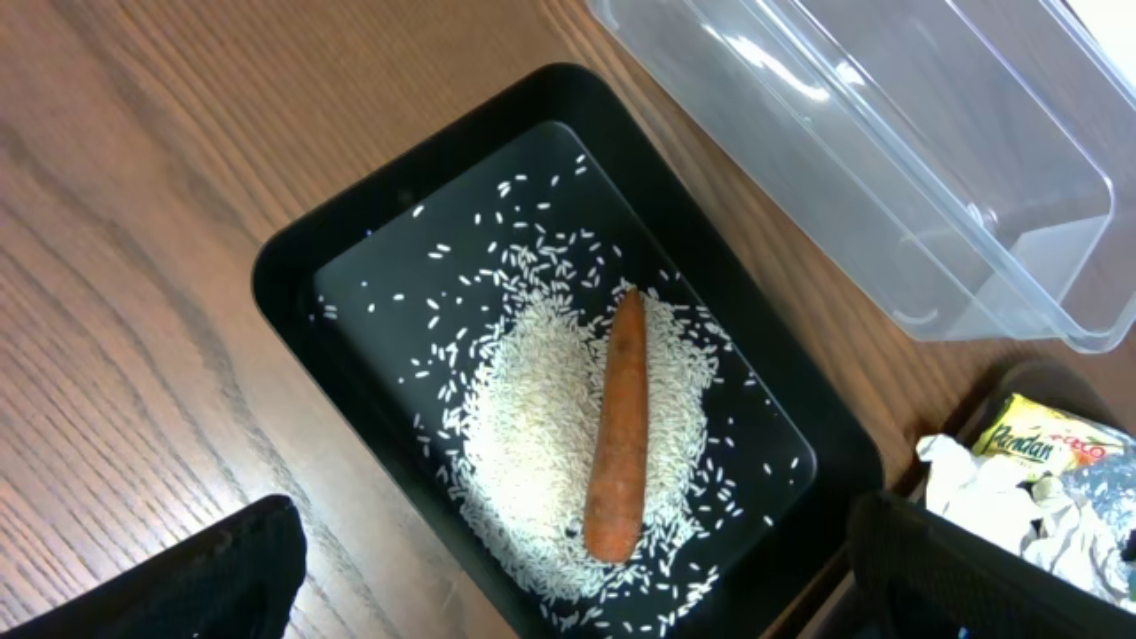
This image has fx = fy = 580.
Is the carrot small enough across to fit a 5.4 cm opening? Return a boolean.

True

Which is nearest the camera out of the carrot and the black tray?

carrot

The carrot: how long in cm? Roughly is fine. Number only.

13

